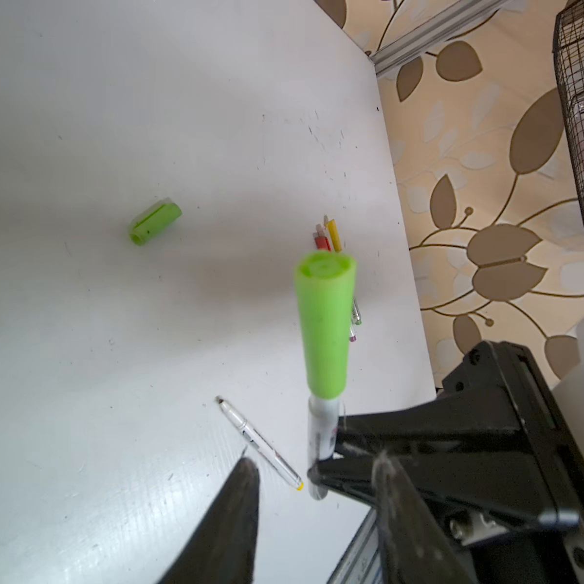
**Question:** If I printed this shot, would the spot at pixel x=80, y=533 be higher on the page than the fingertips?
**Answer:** No.

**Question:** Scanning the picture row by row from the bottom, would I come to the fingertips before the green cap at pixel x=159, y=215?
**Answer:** Yes.

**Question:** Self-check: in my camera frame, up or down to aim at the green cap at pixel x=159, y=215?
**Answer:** Needs to go up.

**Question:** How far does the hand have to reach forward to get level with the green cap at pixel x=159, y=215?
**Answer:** It's 17.0 cm.

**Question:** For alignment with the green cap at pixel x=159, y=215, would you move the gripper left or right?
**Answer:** Pretty sure it's left.

